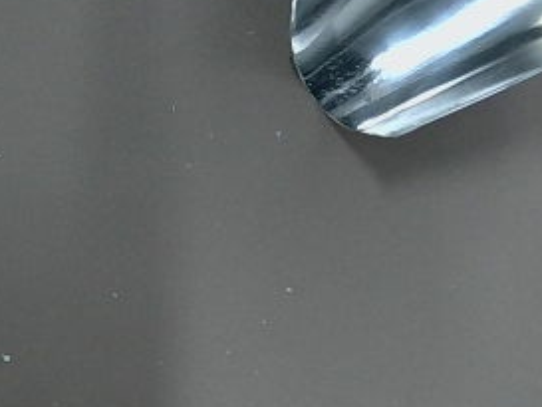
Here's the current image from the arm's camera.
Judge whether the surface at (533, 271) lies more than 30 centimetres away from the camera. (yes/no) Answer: yes
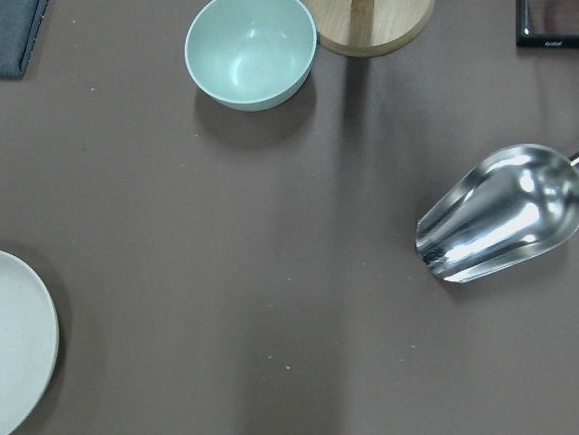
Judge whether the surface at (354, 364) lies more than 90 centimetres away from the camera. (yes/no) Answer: no
